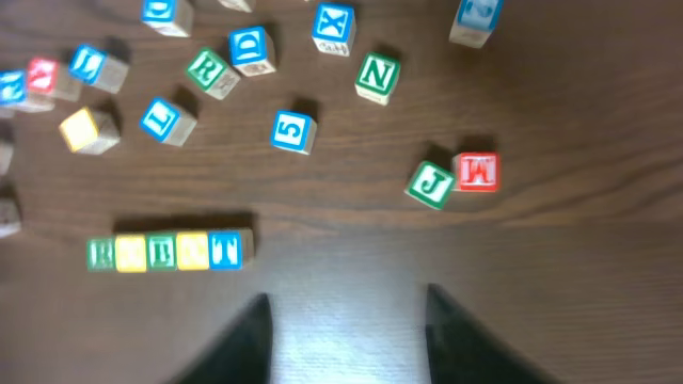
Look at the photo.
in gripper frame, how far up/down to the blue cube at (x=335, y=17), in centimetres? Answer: The up/down move of the end effector in its own frame that lines it up with the blue cube at (x=335, y=17) is 8.3 centimetres up.
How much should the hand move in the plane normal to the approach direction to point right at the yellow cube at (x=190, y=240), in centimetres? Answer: In the gripper's frame, pointing the fingers straight at the yellow cube at (x=190, y=240) calls for a shift of 13.1 centimetres to the left and 9.5 centimetres down.
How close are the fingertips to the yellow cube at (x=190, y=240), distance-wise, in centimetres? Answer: From the fingertips, the distance to the yellow cube at (x=190, y=240) comes to 24.6 centimetres.
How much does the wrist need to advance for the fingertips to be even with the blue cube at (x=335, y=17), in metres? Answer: To be level with the blue cube at (x=335, y=17), the gripper must still advance 0.249 metres.
